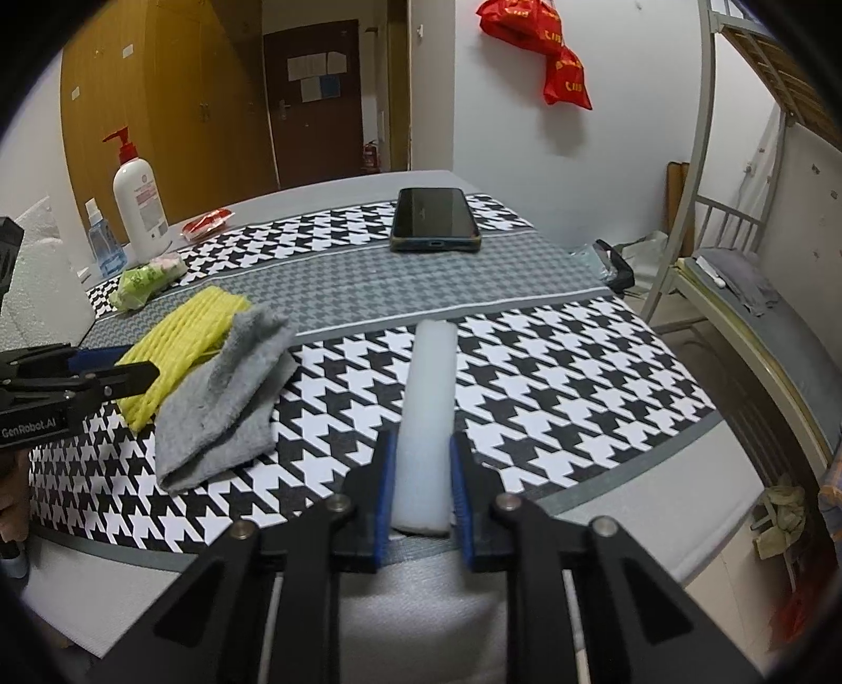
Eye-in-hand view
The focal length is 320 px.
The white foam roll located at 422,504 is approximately 2.2 centimetres in width.
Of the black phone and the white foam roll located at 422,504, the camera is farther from the black phone.
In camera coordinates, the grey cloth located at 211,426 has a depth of 12.4 centimetres.
